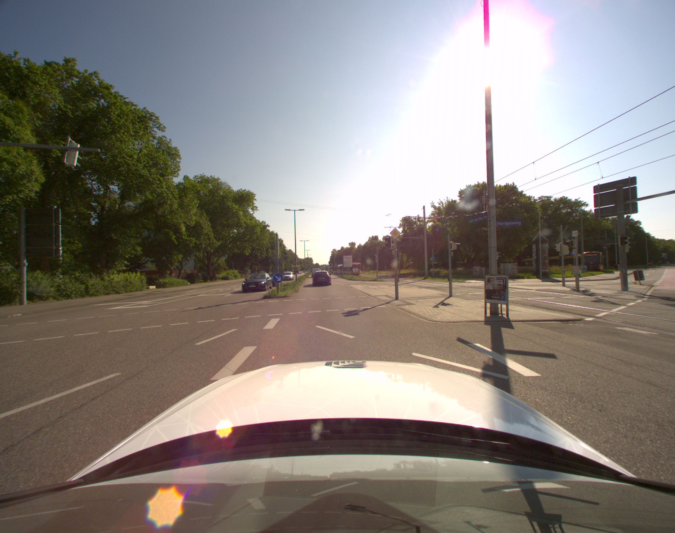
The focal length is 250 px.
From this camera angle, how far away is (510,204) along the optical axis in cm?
5013

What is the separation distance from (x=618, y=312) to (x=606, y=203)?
37.6 ft

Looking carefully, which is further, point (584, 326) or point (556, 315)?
point (556, 315)

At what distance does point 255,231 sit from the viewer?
4865 centimetres

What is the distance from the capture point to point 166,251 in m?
30.5

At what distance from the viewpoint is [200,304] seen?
12.0 metres

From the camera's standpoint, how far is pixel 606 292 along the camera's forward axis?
1371 centimetres

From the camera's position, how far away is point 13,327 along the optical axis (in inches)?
325

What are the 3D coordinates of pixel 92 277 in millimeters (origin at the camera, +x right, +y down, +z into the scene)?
(-19452, 949, 19659)

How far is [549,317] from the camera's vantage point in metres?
7.54

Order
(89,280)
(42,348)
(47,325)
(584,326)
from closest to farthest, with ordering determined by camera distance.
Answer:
(42,348) < (584,326) < (47,325) < (89,280)

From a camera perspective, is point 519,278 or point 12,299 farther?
point 519,278

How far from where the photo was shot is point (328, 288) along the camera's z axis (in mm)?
21029

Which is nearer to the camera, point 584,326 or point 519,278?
point 584,326

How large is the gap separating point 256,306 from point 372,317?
519cm

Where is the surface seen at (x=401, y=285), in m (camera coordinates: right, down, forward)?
(5.43, 1.85, 23.12)

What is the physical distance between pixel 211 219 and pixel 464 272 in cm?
3985

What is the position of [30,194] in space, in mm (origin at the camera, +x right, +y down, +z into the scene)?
(-15984, -3556, 12940)

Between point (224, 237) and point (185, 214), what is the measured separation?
82.5 ft

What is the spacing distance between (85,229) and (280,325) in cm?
2477

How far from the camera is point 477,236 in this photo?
51.3m

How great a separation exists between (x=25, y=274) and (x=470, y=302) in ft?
78.2

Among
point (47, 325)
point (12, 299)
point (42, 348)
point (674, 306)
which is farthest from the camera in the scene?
point (12, 299)
